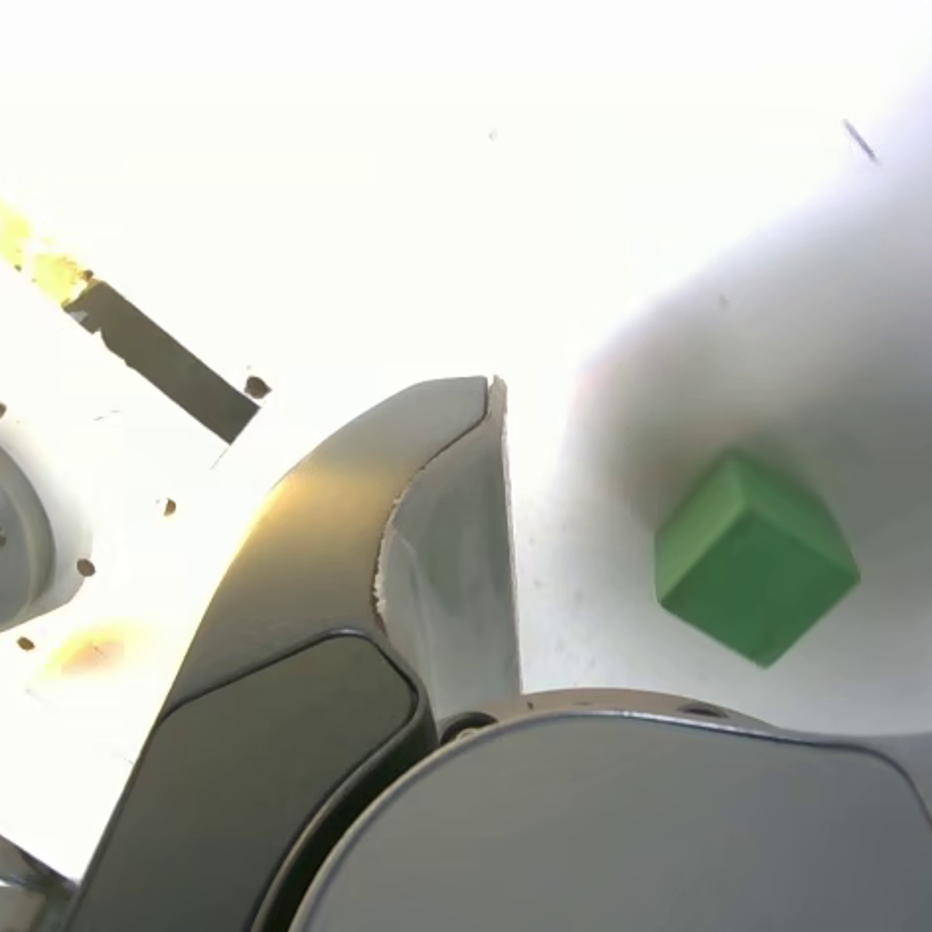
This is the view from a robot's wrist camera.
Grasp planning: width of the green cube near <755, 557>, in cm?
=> In reality, the green cube near <755, 557> is 5 cm wide.
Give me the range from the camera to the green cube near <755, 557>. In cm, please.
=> Seen from the camera, the green cube near <755, 557> lies at a depth of 21 cm.
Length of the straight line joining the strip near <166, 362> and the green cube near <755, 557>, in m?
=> The distance separating the strip near <166, 362> and the green cube near <755, 557> is roughly 0.20 m.
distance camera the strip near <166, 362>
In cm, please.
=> Seen from the camera, the strip near <166, 362> lies at a depth of 26 cm.
